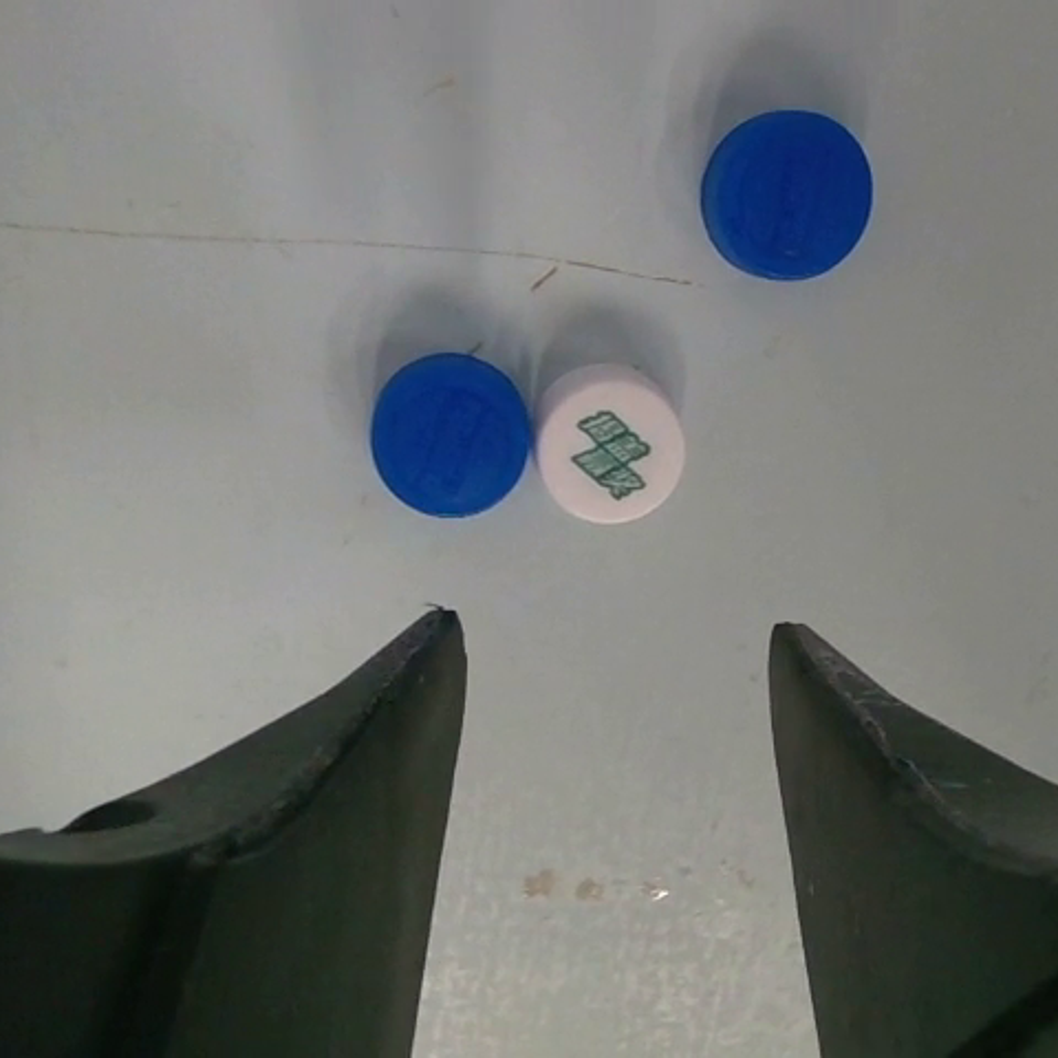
Prompt: Laying a cloth over one half of the frame, left or right, which half leaves the blue cap at pixel <790, 166> covered?
A. right
B. left
Response: A

Prompt: A horizontal line sweeps down the photo from the top edge. Which of the blue cap at pixel <790, 166> or the white cap at pixel <607, 439> does it touch first?
A. the blue cap
B. the white cap
Response: A

Prompt: From the camera's view, does putting your hand on the left side of the blue cap at pixel <790, 166> and pushing move the blue cap at pixel <790, 166> toward the white cap at pixel <607, 439>?
A. yes
B. no
Response: B

